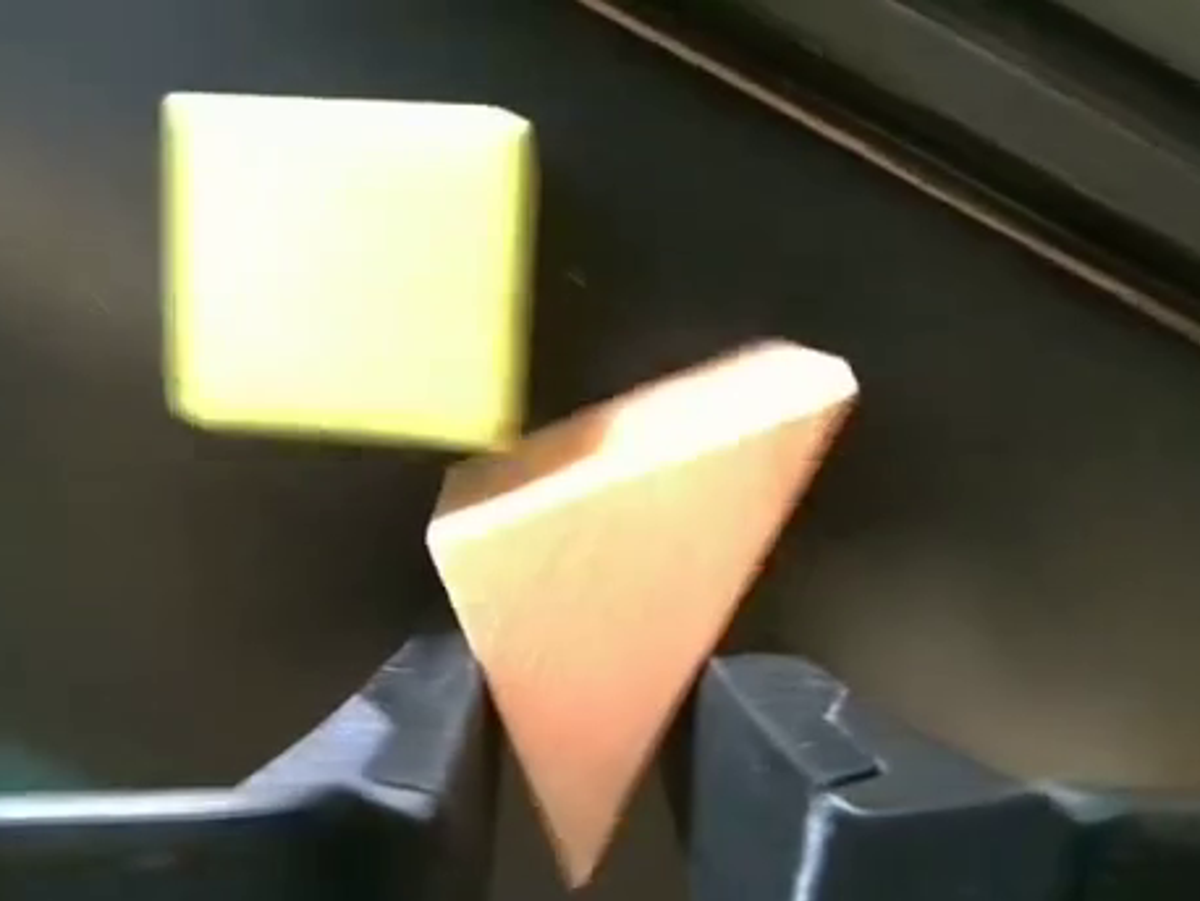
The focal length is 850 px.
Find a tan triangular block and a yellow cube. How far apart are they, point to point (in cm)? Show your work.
Tan triangular block: pixel (606, 527), depth ≈ 8.3 cm
Yellow cube: pixel (349, 205), depth ≈ 7.8 cm
Gap in the image plane ≈ 3.8 cm
Depth gap = 8.3 − 7.8 = 0.5 cm
Total distance = √(gap in the image plane² + depth gap²) = √(3.8² + 0.5²) = 3.8 cm
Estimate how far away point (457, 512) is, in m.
0.087
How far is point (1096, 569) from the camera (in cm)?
11.1
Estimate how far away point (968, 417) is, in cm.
10.8
